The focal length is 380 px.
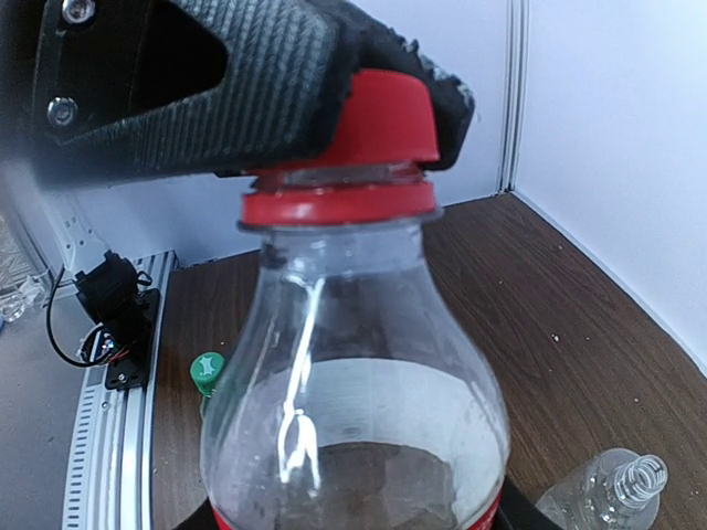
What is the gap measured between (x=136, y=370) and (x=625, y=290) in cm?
73.7

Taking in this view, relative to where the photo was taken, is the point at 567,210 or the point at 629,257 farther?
the point at 567,210

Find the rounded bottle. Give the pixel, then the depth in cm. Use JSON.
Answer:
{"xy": [613, 493], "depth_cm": 16.6}

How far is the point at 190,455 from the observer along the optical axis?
35.3 cm

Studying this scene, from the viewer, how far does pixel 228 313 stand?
530 millimetres

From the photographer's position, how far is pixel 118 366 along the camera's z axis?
1.448 ft

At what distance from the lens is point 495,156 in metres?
0.754

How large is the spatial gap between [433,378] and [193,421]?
42.4cm

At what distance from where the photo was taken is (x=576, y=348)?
425 mm

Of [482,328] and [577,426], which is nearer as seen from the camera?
[577,426]

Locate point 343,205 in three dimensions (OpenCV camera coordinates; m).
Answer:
(-0.002, -0.009, 0.057)

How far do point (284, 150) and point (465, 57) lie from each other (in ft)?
2.324

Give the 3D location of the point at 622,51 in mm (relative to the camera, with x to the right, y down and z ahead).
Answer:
(393, -315, 399)

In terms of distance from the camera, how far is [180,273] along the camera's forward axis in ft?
2.021

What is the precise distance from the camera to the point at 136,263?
0.649 metres

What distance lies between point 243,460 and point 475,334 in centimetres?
44.6

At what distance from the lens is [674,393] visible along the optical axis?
0.339 meters

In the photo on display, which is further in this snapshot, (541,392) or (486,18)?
(486,18)
